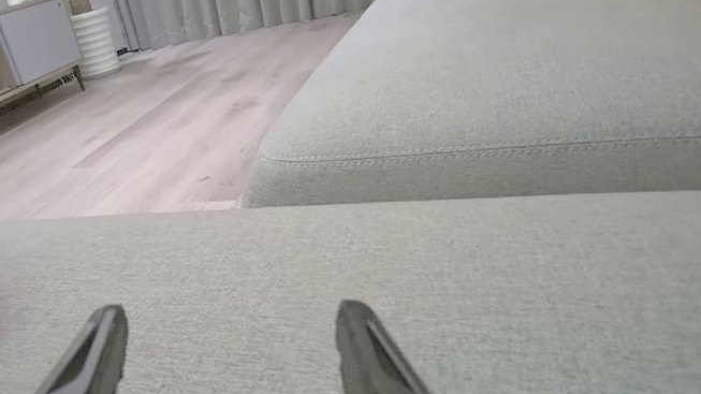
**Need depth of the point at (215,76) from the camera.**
2503 mm.

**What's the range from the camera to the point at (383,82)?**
613 mm.

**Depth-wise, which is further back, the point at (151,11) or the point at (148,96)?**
The point at (151,11).

